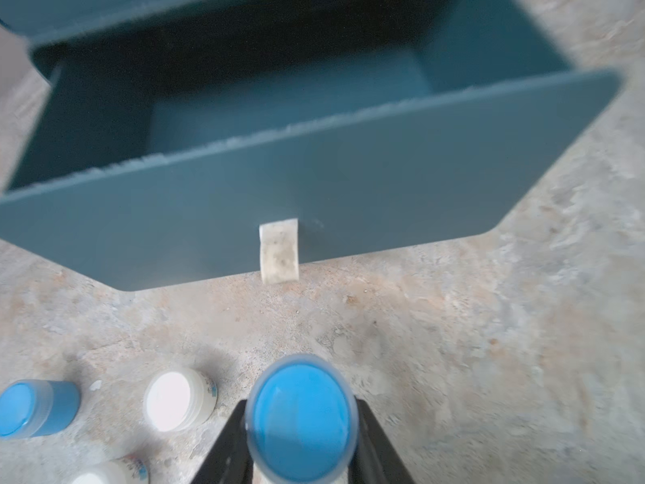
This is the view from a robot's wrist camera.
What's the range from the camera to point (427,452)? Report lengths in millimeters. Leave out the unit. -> 159
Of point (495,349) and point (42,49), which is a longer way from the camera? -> point (495,349)
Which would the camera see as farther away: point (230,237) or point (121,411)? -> point (121,411)
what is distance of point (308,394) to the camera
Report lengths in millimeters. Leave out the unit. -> 77
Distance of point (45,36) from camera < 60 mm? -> No.
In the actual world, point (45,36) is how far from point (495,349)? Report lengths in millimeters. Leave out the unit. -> 267
